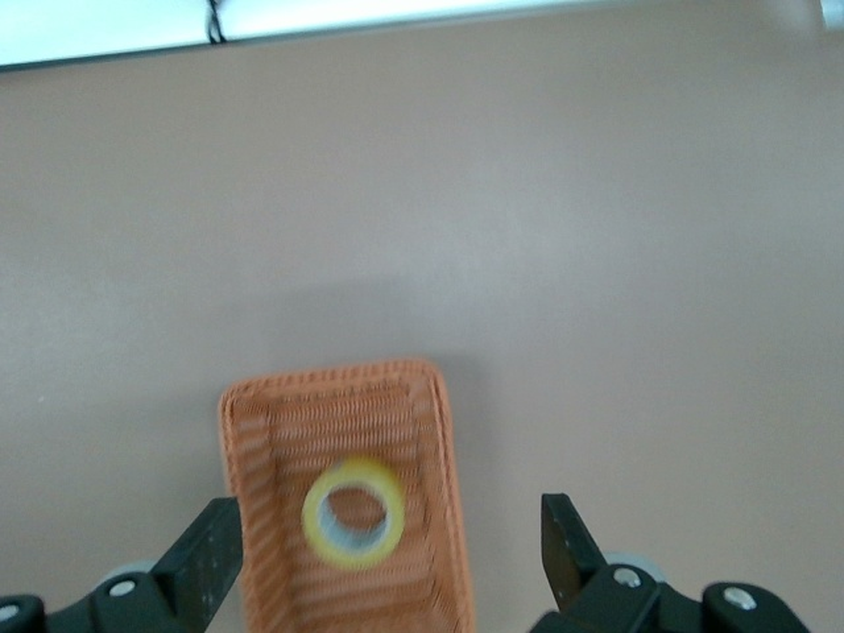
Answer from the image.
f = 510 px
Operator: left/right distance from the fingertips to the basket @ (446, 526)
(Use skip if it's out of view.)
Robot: right 37 mm
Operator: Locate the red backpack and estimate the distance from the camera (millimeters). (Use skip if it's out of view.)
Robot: skip
